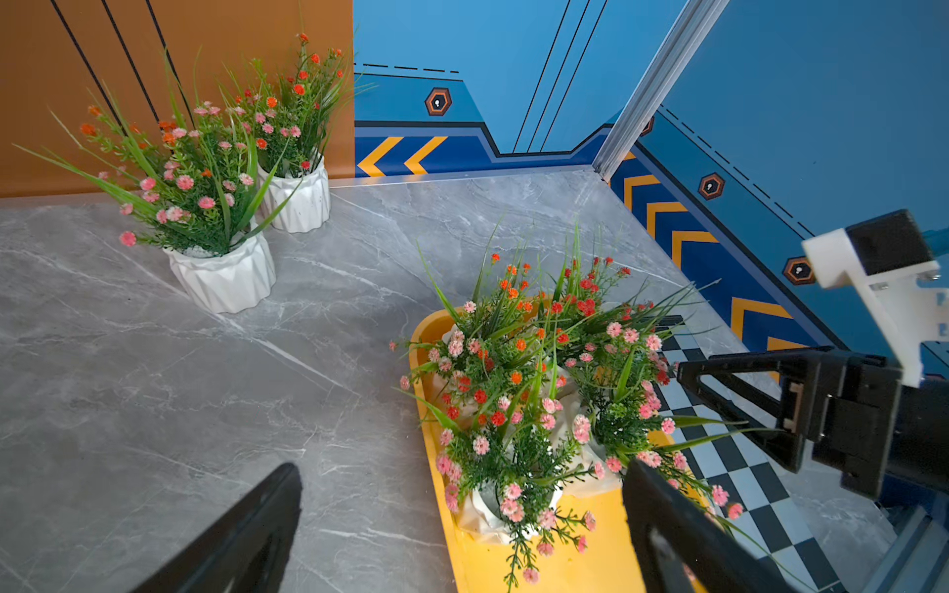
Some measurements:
how about the potted gypsophila near column 195, row 204, up or down from the tool axis in the gripper cam? Up.
how far left or right do the fingers have to go to be in line with the potted gypsophila near column 195, row 204
(Unit: inches) 8.7 inches to the left.
Check the distance from my fingertips to the white faceted pot near column 225, row 282. (Unit: inches) 13.8 inches.
Need depth of the potted gypsophila near column 195, row 204 from the camera. (Unit: inches) 10.7 inches.
